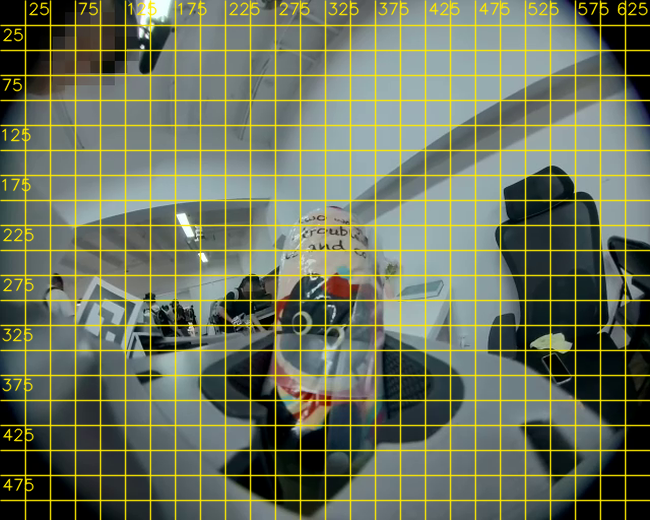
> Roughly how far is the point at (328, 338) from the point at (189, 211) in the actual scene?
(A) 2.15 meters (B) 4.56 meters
(A) 2.15 meters
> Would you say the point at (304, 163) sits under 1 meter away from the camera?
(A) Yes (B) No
(B) No
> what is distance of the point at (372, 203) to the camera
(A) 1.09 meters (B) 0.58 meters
(A) 1.09 meters
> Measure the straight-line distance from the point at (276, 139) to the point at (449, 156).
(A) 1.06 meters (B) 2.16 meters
(B) 2.16 meters
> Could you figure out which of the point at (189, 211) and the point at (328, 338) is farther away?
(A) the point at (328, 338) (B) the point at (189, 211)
(B) the point at (189, 211)
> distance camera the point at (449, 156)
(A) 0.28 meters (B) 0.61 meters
(B) 0.61 meters
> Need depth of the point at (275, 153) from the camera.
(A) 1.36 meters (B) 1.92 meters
(B) 1.92 meters
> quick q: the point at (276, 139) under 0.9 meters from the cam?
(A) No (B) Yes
(A) No
